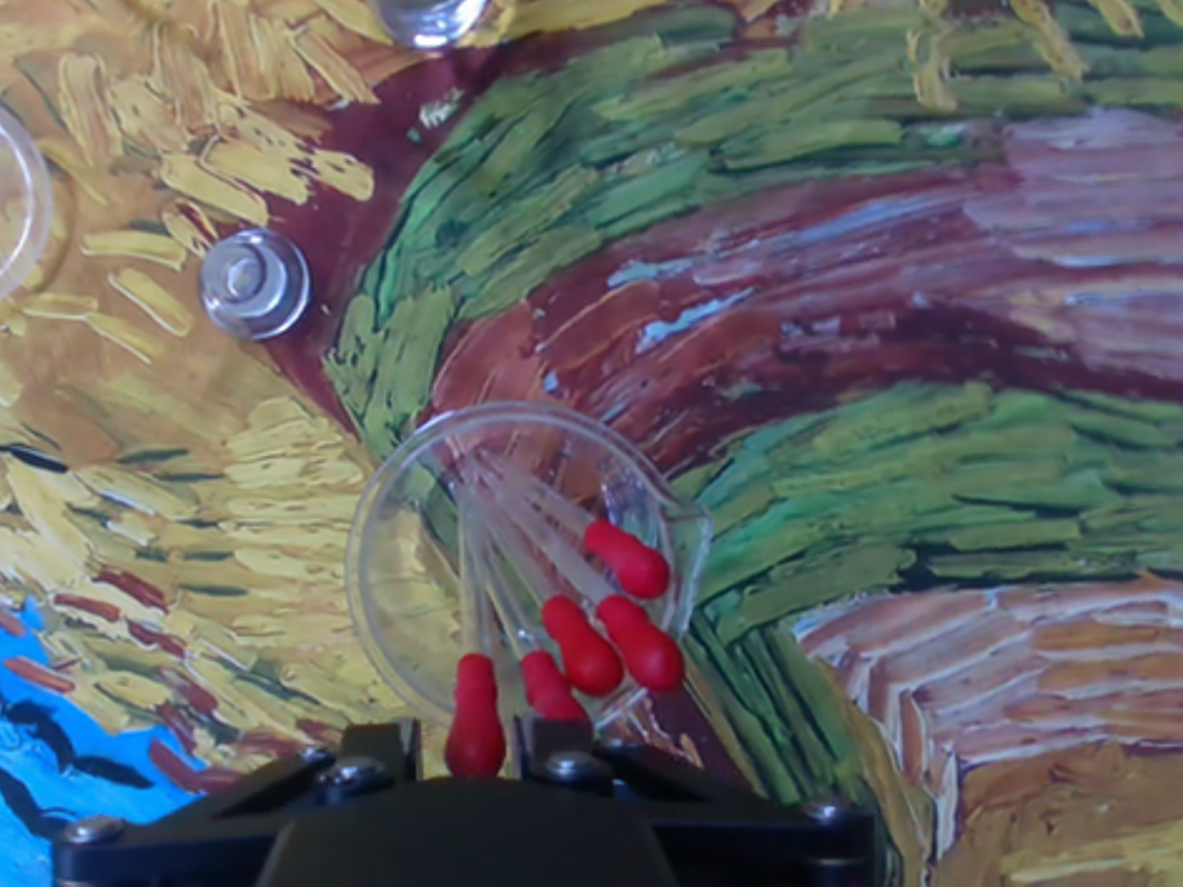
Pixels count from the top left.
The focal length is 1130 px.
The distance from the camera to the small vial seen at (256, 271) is 38 centimetres.
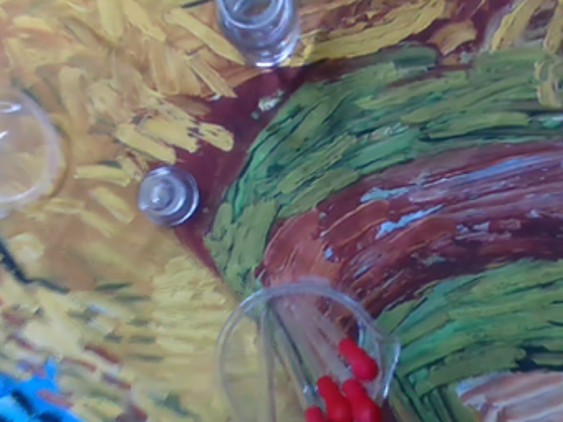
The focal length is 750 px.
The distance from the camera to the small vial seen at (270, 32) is 44 centimetres.
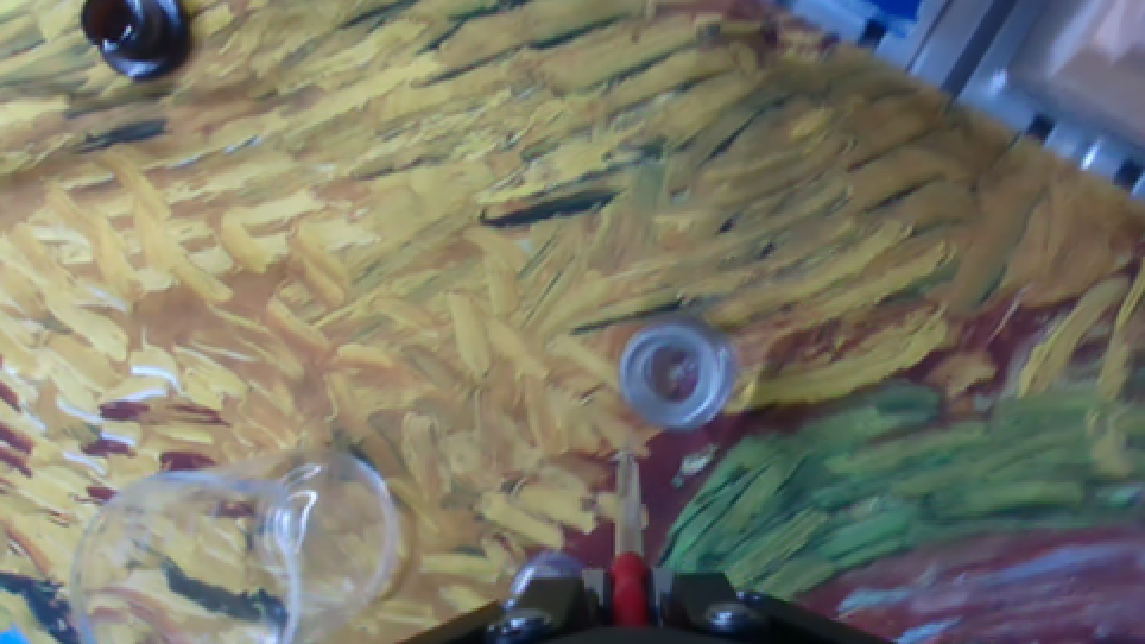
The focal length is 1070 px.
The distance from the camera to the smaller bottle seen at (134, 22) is 48 centimetres.
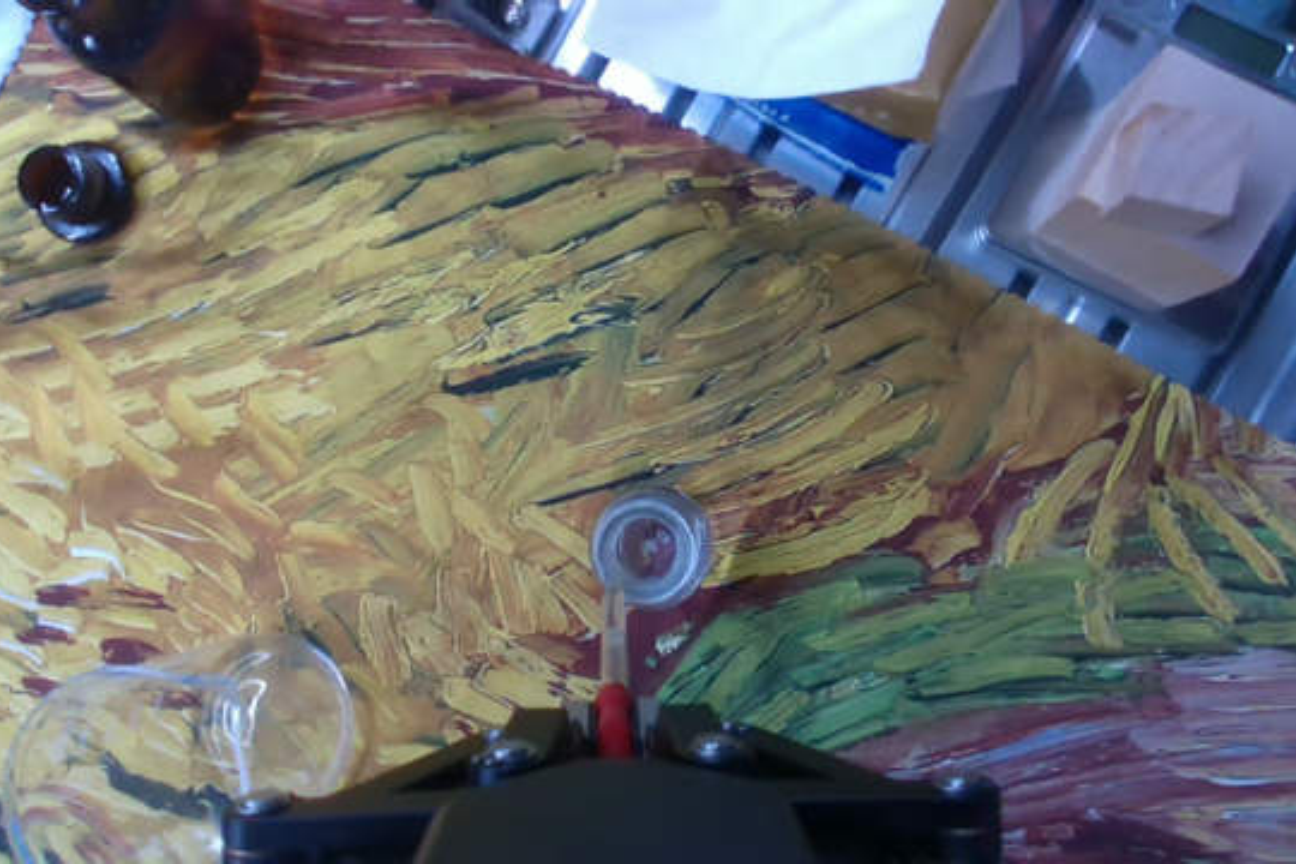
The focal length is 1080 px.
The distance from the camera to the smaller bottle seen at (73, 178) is 46 centimetres.
